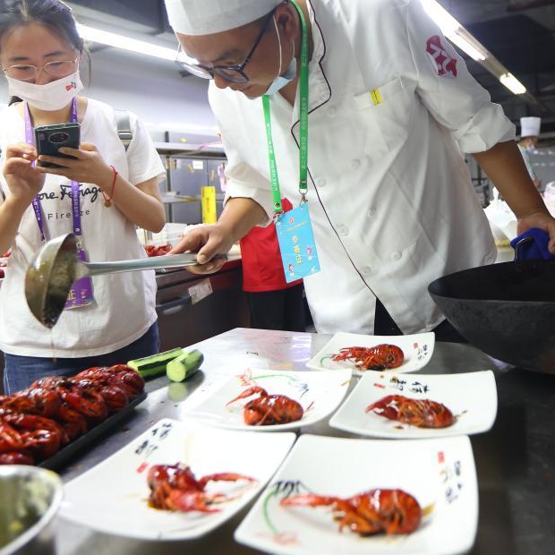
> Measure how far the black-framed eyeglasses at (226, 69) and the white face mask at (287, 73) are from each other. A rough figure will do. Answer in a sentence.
The estimated distance from the white face mask at (287, 73) to the black-framed eyeglasses at (226, 69) is 122 mm.
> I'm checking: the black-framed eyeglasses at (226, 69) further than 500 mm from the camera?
Yes.
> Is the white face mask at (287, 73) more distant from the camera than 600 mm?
Yes.
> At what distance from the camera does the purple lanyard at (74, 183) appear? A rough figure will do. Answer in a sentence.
The distance from the camera to the purple lanyard at (74, 183) comes out to 1275 mm.
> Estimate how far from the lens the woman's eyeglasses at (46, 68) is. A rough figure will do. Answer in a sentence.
The woman's eyeglasses at (46, 68) appears at a camera distance of 1218 mm.
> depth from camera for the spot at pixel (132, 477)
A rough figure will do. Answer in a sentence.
The photo places the spot at pixel (132, 477) at a depth of 703 mm.
